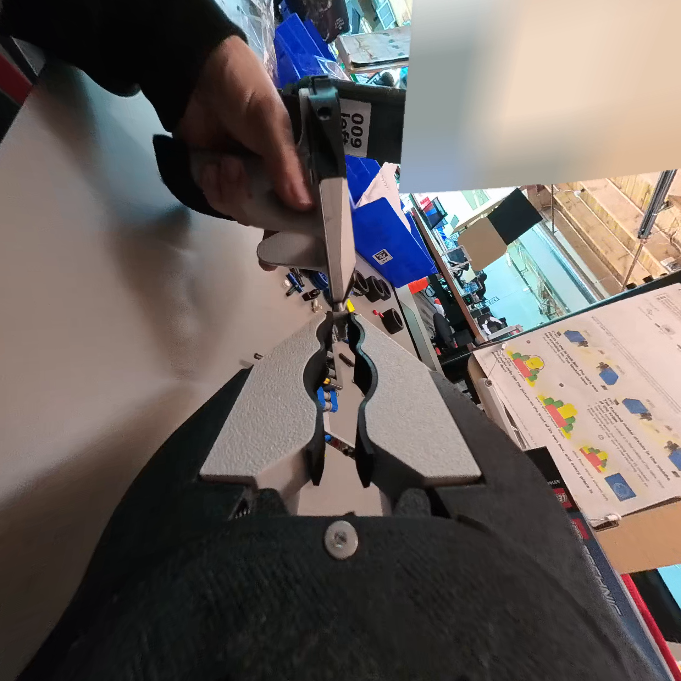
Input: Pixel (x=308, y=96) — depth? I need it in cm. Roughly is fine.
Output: approximately 16 centimeters
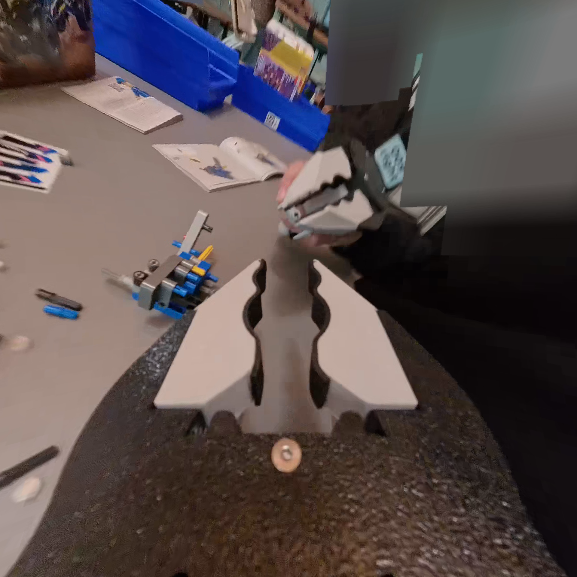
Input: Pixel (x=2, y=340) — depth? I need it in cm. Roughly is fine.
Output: approximately 13 centimeters
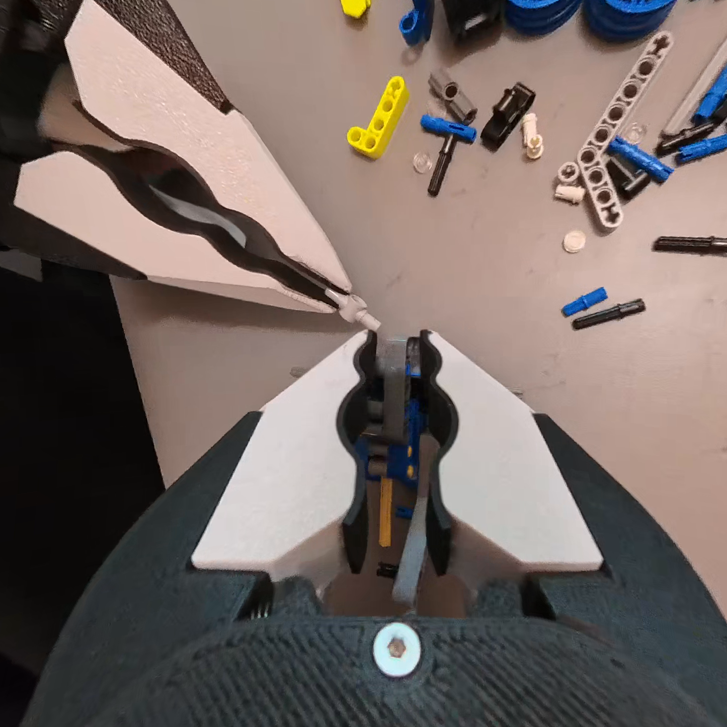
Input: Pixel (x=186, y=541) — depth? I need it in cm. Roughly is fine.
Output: approximately 7 centimeters
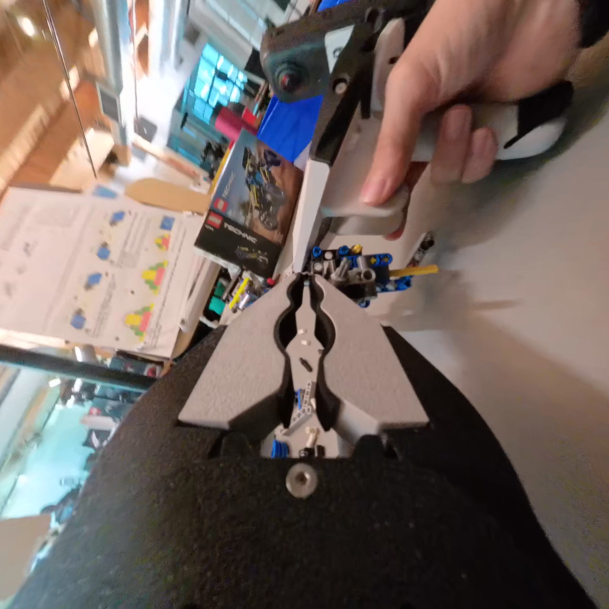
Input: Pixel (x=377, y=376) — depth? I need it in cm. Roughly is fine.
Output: approximately 8 centimeters
